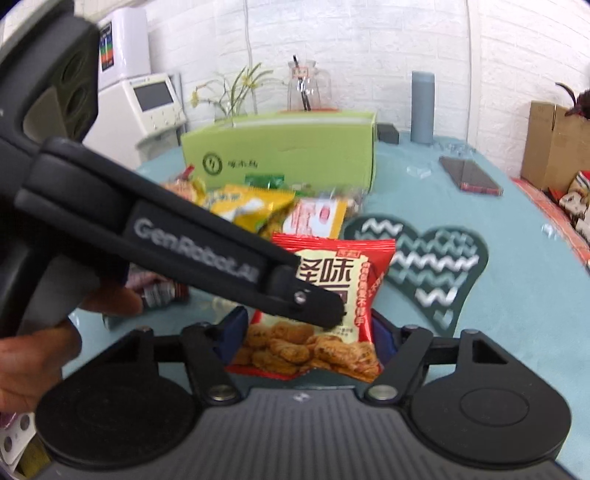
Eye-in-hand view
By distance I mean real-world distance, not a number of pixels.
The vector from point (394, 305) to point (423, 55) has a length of seventy-five centimetres.
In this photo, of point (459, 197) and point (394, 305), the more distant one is point (459, 197).
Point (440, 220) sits twenty-eight centimetres from the camera.
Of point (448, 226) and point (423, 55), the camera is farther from point (423, 55).
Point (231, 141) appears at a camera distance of thirty-five centimetres.
